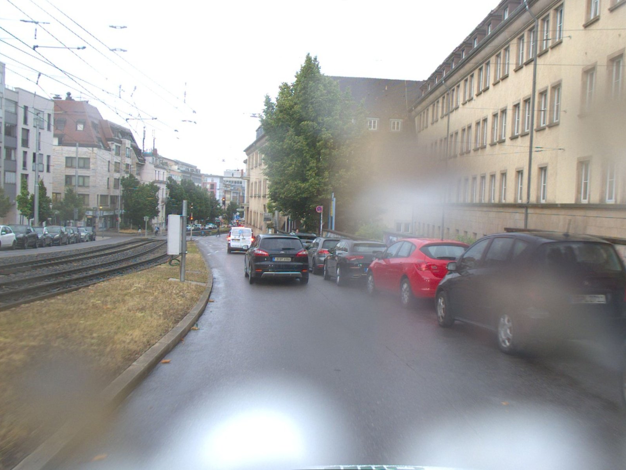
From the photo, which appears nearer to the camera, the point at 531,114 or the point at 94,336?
the point at 94,336

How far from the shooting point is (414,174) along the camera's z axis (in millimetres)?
72524

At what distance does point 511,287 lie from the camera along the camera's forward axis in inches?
323

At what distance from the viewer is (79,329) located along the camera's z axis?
8.46 m

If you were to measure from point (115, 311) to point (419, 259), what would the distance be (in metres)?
6.29

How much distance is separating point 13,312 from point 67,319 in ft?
4.03

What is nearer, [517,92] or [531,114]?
[531,114]

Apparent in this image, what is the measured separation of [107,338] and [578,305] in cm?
590

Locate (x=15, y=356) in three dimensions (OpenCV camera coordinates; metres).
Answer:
(-3.07, 1.19, 6.68)

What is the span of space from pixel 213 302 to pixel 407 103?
65.0 m

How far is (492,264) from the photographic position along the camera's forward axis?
9.25m

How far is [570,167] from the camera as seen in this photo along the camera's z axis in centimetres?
2922

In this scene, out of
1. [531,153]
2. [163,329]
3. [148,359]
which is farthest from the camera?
[531,153]

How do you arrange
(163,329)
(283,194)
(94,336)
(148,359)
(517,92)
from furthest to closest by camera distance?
(283,194)
(517,92)
(163,329)
(94,336)
(148,359)

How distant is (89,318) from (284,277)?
30.3 ft

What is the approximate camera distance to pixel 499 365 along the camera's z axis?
24.9 ft

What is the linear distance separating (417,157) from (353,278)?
182ft

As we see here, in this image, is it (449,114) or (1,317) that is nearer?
(1,317)

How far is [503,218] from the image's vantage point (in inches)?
1527

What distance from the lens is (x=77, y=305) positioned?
1095cm

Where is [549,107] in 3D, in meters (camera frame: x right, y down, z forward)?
(12.16, -6.28, 32.02)

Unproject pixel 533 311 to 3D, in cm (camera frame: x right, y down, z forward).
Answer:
(277, 91, 783)

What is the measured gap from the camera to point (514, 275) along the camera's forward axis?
8.40 metres
